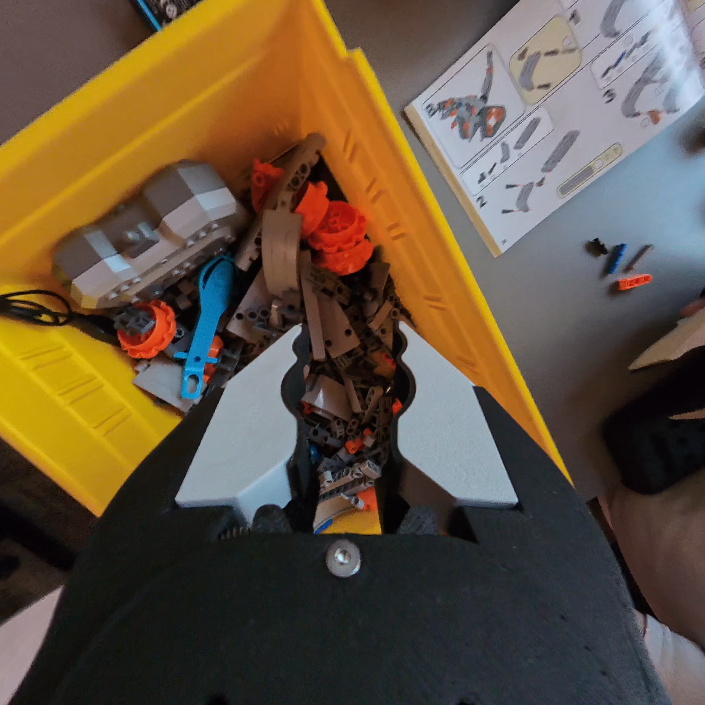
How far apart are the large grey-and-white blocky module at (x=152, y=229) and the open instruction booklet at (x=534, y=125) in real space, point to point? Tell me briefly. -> Estimated: 25.7 cm.
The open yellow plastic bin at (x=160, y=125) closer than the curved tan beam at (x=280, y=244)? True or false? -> True.
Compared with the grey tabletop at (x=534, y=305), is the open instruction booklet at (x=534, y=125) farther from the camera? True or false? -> False.
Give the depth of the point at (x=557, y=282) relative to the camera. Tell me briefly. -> The camera is 24.7 cm from the point at (x=557, y=282).
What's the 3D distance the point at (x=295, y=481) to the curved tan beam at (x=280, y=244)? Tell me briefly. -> Best guess: 13.8 cm.
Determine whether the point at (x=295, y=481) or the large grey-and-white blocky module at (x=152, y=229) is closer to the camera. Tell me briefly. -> The nearer one is the point at (x=295, y=481).
